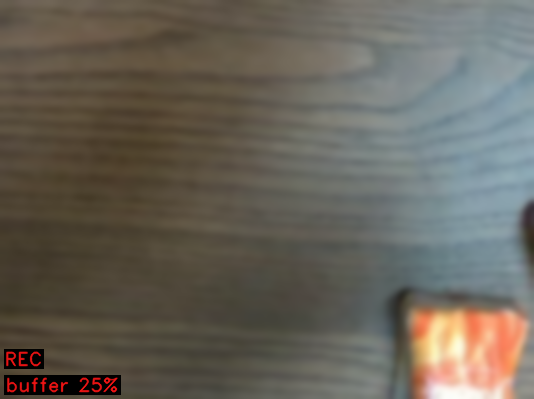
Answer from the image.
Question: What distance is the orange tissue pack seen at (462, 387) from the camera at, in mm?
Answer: Along the camera's viewing axis, the orange tissue pack seen at (462, 387) is 260 mm out.

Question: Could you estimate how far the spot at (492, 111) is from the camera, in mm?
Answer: The distance from the camera to the spot at (492, 111) comes out to 284 mm.

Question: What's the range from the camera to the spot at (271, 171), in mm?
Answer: Judging by eye, the spot at (271, 171) is 295 mm from the camera.

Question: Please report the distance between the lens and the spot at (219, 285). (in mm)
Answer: The spot at (219, 285) lies at roughly 300 mm from the camera.

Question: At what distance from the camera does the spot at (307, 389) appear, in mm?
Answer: The distance from the camera to the spot at (307, 389) is 299 mm.

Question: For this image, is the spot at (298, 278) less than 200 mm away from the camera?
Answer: No.

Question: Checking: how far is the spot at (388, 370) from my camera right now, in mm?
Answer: The spot at (388, 370) is at a depth of 294 mm.

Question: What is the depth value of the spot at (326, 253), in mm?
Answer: The range from the camera to the spot at (326, 253) is 294 mm.

